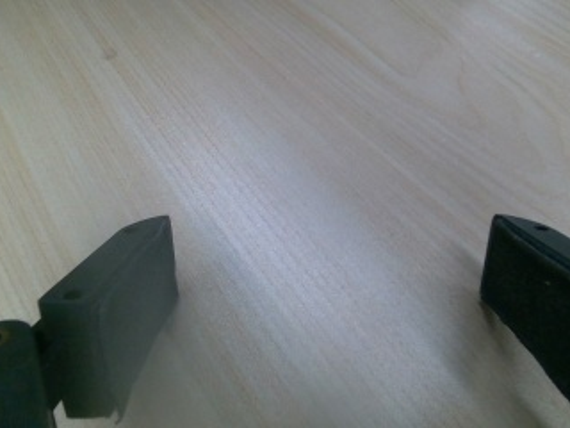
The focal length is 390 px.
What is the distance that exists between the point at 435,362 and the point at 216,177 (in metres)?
0.08

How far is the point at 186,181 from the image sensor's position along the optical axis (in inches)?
4.77

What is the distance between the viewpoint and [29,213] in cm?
11.7

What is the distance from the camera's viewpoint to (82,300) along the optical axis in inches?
2.42

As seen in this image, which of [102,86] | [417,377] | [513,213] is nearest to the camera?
[417,377]

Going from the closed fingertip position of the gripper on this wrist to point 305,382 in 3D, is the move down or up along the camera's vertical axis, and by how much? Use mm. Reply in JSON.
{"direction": "down", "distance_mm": 34}

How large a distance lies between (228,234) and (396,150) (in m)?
0.06

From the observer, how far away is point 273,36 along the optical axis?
0.15m

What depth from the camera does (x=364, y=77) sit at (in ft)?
0.46

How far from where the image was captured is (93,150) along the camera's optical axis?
0.13m

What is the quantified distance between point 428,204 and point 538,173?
3.8 centimetres

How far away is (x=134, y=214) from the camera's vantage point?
116 millimetres

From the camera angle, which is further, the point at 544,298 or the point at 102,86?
the point at 102,86

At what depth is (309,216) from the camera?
0.11 metres

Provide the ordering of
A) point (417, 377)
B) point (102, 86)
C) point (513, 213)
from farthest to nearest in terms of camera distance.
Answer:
1. point (102, 86)
2. point (513, 213)
3. point (417, 377)

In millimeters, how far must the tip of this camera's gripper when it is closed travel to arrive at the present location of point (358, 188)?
19

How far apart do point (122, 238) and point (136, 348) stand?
0.074ft

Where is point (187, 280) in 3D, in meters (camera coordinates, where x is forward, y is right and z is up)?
(0.106, -0.026, -0.018)

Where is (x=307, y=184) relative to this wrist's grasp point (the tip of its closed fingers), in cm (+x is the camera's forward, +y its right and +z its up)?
(0.7, -0.5, 1.5)

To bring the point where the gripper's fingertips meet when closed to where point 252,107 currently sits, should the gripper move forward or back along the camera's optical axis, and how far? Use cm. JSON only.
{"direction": "forward", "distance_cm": 2.3}

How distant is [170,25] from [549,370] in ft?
0.55

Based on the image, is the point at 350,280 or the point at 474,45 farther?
the point at 474,45

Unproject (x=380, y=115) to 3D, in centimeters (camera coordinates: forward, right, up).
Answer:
(13.2, 3.3, 3.4)

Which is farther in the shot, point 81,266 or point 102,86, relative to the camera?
point 102,86

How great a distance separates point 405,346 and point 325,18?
0.13m

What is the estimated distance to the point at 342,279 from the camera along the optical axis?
105 mm

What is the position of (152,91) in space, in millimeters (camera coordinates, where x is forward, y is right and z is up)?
(140, -48, 44)
